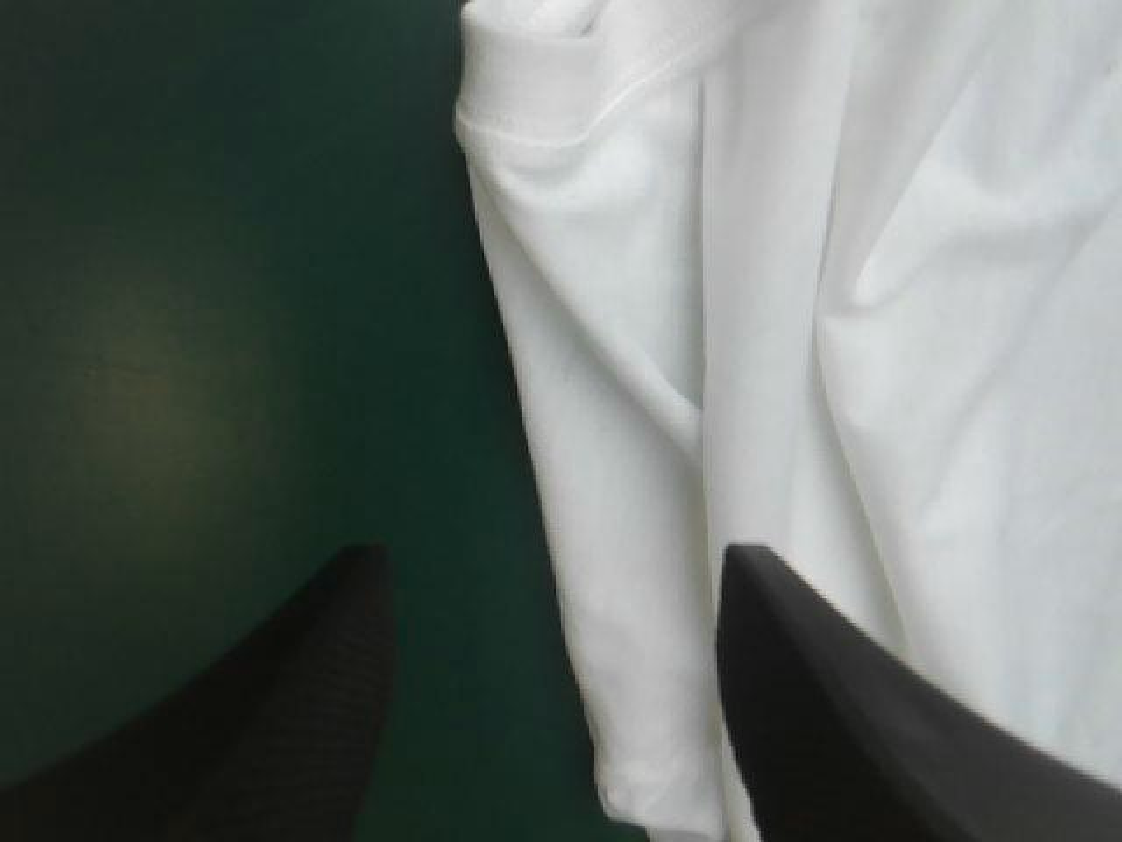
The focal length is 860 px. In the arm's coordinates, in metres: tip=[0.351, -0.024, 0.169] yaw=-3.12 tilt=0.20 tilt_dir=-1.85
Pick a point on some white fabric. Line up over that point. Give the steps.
White fabric: at (803, 237)
Where the gripper would land: (537, 453)
Error right in the picture ≈ 0.062 m
Error up in the picture ≈ 0.048 m
Picture right, in the arm's axes = (cos(yaw), sin(yaw)) = (cos(-3.12), sin(-3.12)) = (-1.000, -0.022)
Picture up, in the arm's axes = (-sin(yaw), cos(yaw)) = (0.022, -1.000)
Move = error right * picture right + error up * picture up = 0.062 * (-1.000, -0.022) + 0.048 * (0.022, -1.000) = (-0.061, -0.049) m
New position = tip + move = (0.351, -0.024) + (-0.061, -0.049) = (0.290, -0.073) m
Length of the move = sqrt((-0.061)^2 + (-0.049)^2) = 0.078 m
Already lined up (within 0.02 m)? 0.078 >= 0.02, so no
